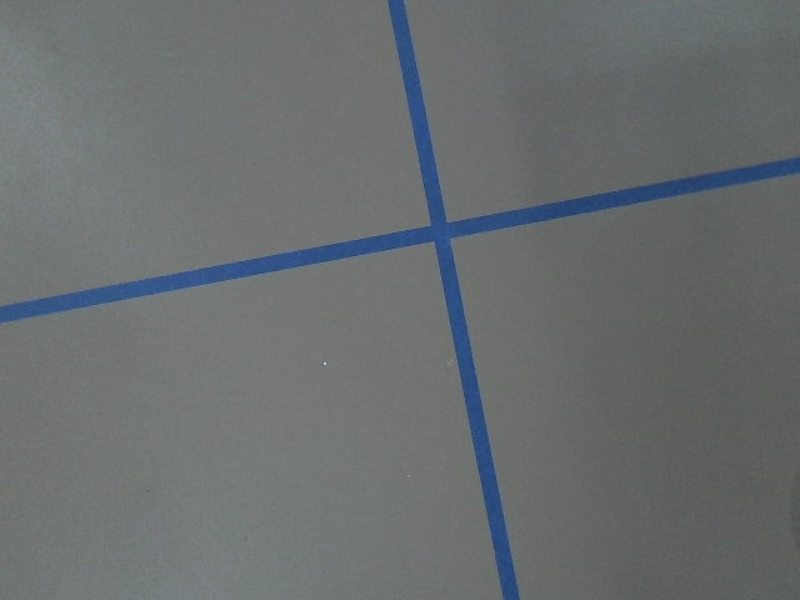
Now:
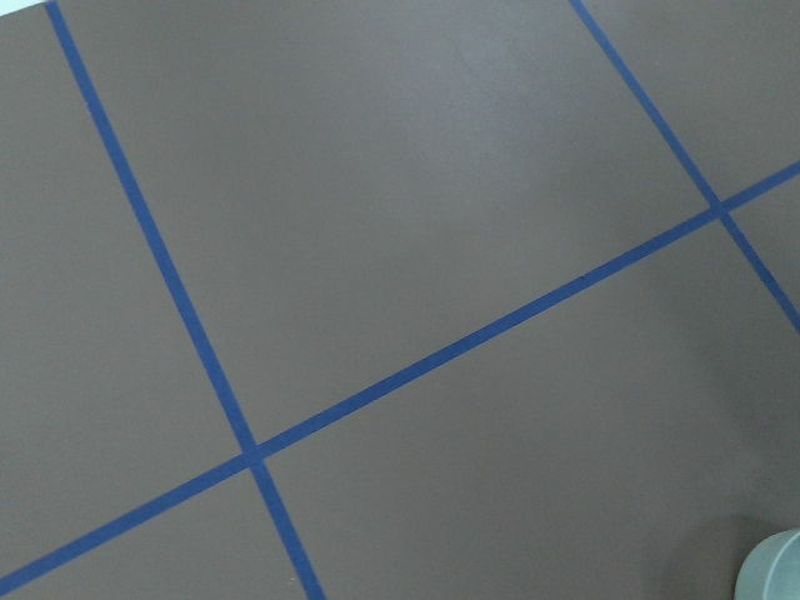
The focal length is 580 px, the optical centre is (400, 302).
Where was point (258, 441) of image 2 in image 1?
[449, 219]
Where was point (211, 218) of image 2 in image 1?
out of view
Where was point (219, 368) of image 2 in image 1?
[429, 131]
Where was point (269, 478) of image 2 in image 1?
[451, 258]
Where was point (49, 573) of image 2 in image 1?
[227, 280]
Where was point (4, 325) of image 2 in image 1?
[225, 23]
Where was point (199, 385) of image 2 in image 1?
[405, 143]
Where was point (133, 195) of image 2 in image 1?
out of view
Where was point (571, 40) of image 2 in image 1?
out of view
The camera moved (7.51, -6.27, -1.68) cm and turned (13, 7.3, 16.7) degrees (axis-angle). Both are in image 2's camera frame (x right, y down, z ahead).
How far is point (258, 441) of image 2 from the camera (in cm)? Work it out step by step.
In image 1: (449, 219)
Lens distortion: small
Corrected for the turn = (449, 219) rotated by (-13, -7.3, -16.7) degrees = (369, 350)
Parallax in x = 369 − 258 = 111 px
Pixels from centre = 369 − 400 = -31 px
Depth = (focal length × move right − pixels from centre × move ahead) ÷ parallax = (580 × 7.51 − (-31) × (-1.68)) ÷ 111 = (4355.8 − 52.08) ÷ 111 = 4303.72 ÷ 111 = 38.8 cm
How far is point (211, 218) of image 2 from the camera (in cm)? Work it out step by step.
In image 1: out of view, so can't triangulate
Estimated depth ≈ 42.2 cm
